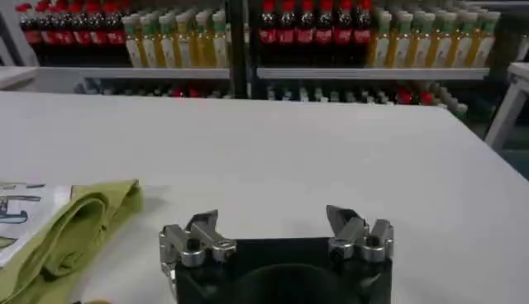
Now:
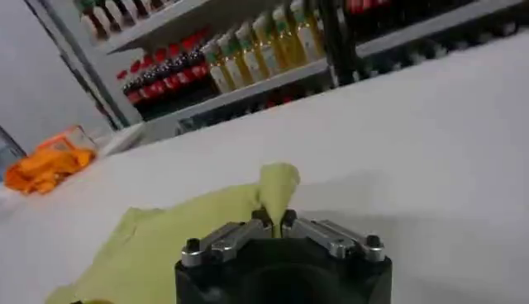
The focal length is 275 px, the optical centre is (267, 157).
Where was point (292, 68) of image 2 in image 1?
[202, 67]
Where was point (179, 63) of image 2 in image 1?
[95, 22]
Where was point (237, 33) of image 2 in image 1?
[161, 18]
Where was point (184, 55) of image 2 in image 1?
[103, 17]
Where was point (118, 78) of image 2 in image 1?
[18, 9]
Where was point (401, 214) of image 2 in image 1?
[181, 182]
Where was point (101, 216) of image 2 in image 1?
out of view
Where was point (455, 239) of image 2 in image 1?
[194, 197]
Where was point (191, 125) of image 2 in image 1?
[96, 86]
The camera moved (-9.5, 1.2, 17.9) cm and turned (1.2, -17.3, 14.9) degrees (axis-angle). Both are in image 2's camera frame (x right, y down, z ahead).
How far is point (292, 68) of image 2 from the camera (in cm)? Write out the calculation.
In image 1: (202, 67)
Lens distortion: small
Without the rotation = (202, 67) rotated by (-1.2, 17.3, -14.9) degrees = (266, 85)
Parallax in x = 266 − 292 = -26 px
Pixels from centre = 266 − 267 = -1 px
Depth = (focal length × move right − pixels from centre × move ahead) / parallax = (275 × (-9.5) − (-1) × 17.9) / (-26) = (-2612.5 − (-17.9)) / (-26) = -2594.6 / (-26) = 99.8 cm
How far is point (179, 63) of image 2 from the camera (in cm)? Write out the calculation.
In image 1: (95, 22)
Lens distortion: small
Without the rotation = (95, 22) rotated by (-1.2, 17.3, -14.9) degrees = (172, 79)
Parallax in y = 79 − 63 = 16 px
Pixels from centre = 79 − 157 = -78 px
Depth = (focal length × move down − pixels from centre × move ahead) / parallax = (275 × 1.2 − (-78) × 17.9) / 16 = (330 − (-1396.2)) / 16 = 1726.2 / 16 = 107.9 cm
